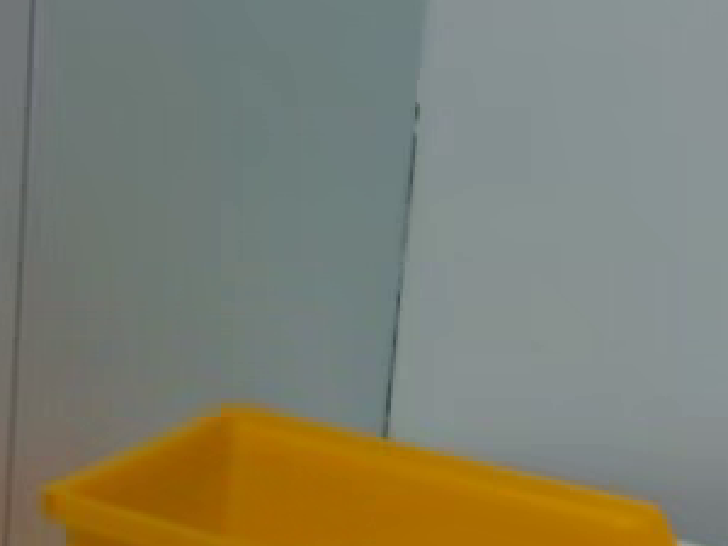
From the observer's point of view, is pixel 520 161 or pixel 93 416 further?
pixel 520 161

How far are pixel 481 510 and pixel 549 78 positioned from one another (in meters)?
0.41

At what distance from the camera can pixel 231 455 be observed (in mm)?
635

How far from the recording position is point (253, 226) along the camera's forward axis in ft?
2.51

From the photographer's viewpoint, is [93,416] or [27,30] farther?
[93,416]

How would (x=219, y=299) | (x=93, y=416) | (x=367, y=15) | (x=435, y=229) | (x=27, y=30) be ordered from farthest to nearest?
1. (x=435, y=229)
2. (x=367, y=15)
3. (x=219, y=299)
4. (x=93, y=416)
5. (x=27, y=30)

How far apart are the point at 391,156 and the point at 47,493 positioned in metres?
0.46

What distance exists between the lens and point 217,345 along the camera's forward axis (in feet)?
2.46

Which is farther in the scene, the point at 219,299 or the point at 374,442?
the point at 219,299

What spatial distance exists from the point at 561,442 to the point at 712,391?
99 millimetres

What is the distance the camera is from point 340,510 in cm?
61.6

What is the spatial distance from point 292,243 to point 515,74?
0.705 ft

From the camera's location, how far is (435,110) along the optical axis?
95.6 centimetres

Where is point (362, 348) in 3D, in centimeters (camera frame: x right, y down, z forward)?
(-0.1, 4.8, 94.0)

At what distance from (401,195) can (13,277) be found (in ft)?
1.37

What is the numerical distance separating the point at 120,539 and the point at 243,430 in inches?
5.19

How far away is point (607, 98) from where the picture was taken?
935 millimetres

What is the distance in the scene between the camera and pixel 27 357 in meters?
0.60

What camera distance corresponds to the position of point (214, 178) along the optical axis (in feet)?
2.36

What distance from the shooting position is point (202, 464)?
61.2 cm

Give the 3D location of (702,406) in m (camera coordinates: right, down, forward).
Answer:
(0.210, 0.083, 0.961)

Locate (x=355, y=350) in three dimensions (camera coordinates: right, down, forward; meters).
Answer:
(-0.005, 0.049, 0.928)

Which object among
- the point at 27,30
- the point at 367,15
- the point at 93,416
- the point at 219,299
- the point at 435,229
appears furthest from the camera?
the point at 435,229
